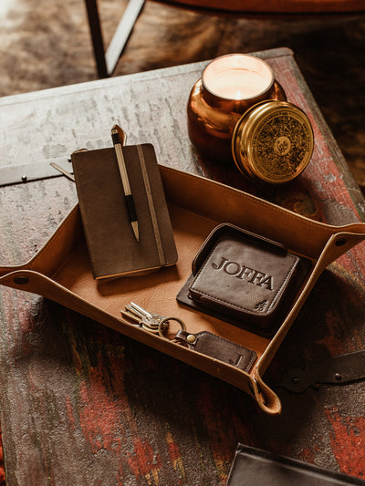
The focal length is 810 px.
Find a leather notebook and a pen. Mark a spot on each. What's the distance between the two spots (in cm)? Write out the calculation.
Leather notebook: pixel (115, 213), depth ≈ 87.2 cm
Pen: pixel (125, 181), depth ≈ 87.3 cm
Difference across the image ≈ 3.6 cm
Depth difference = 87.3 − 87.2 = 0.1 cm
Distance = √(difference across the image² + depth difference²) = √(3.6² + 0.1²) = 3.6 cm
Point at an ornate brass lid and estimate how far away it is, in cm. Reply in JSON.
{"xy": [273, 141], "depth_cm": 89.7}
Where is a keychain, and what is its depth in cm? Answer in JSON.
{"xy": [193, 340], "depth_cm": 80.0}
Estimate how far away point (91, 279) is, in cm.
87.4
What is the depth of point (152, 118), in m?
1.027
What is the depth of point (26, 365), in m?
0.831
